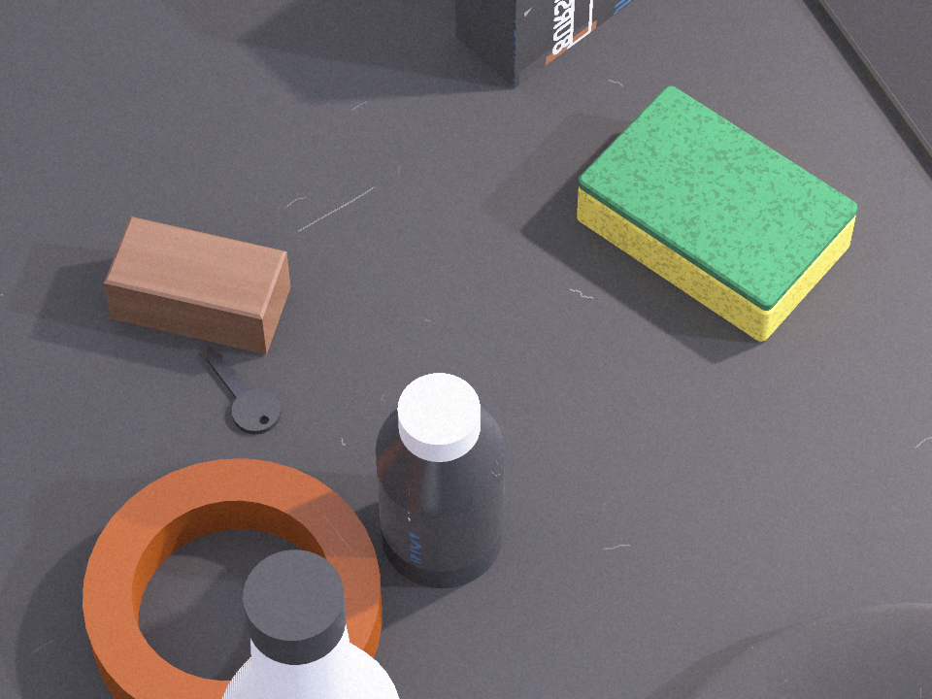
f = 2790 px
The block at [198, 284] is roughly 0.043 m across.
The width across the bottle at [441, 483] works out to 0.047 m.
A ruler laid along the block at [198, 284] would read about 0.072 m.
